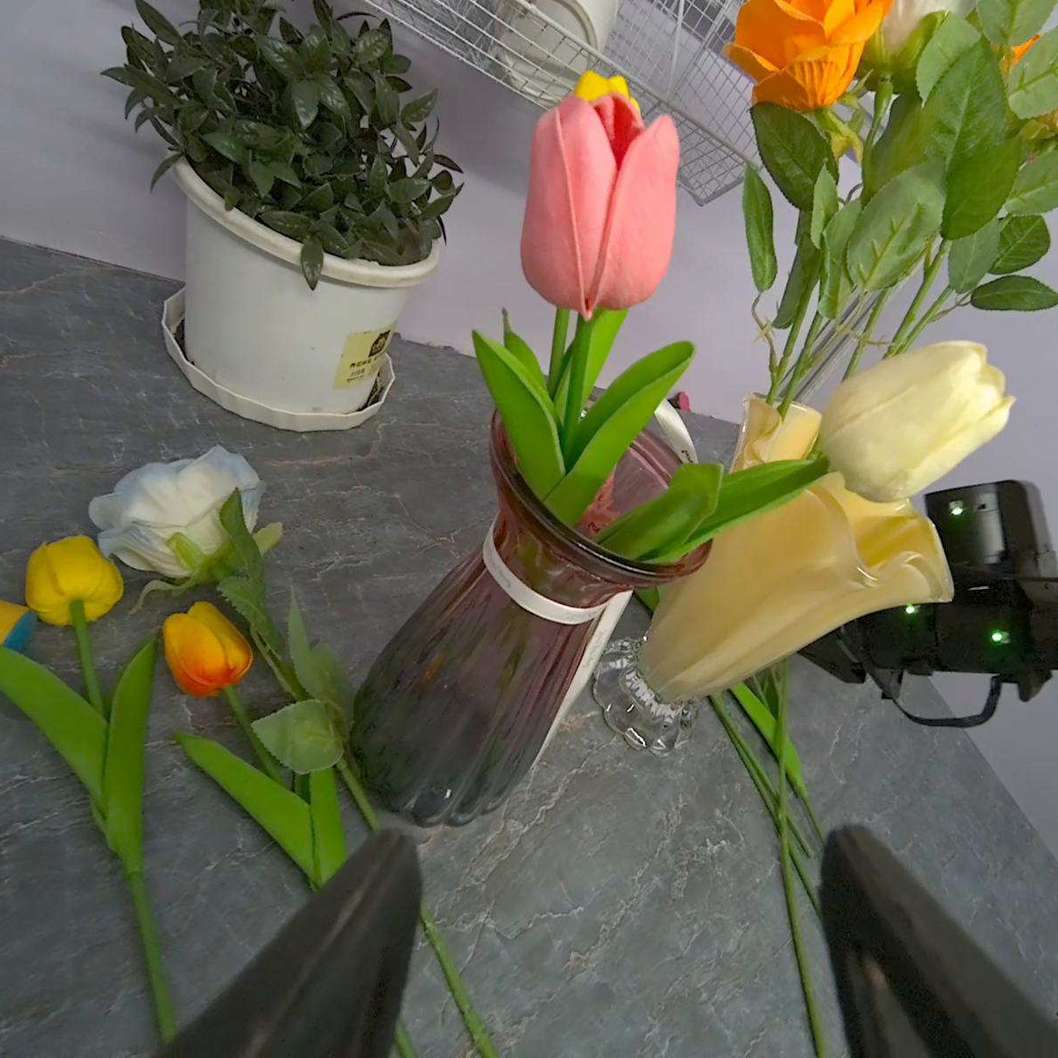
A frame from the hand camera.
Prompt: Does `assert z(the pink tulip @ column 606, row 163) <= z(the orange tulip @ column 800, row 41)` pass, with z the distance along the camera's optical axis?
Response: Yes

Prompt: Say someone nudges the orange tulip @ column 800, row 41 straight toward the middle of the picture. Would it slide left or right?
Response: Left

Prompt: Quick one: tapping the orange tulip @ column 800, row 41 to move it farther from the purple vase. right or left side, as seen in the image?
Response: Left

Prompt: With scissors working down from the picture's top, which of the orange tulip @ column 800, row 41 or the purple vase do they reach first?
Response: The orange tulip

